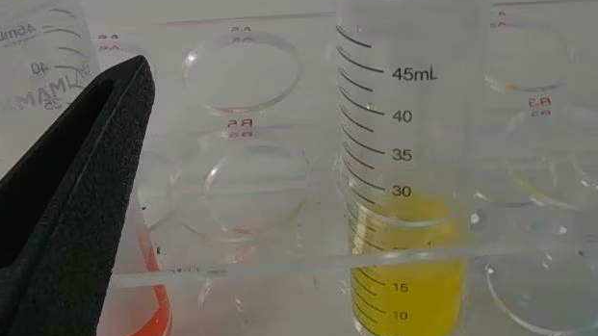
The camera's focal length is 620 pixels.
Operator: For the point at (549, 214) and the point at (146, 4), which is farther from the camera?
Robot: Probably the point at (146, 4).
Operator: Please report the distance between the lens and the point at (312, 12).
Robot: Its depth is about 0.293 m.
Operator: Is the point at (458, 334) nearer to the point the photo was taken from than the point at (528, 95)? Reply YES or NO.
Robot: YES
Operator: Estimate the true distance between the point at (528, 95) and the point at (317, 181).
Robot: Estimated: 0.097 m.
